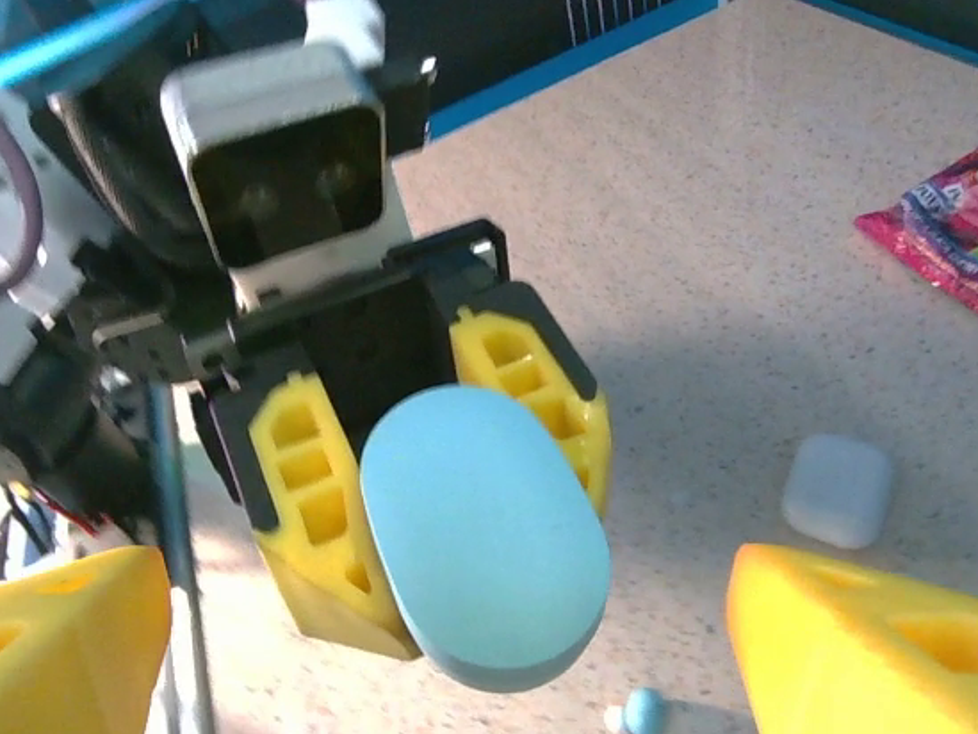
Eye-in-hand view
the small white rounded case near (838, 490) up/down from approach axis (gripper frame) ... down by 15.7 cm
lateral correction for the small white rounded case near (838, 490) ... right by 19.9 cm
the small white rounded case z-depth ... 34.8 cm
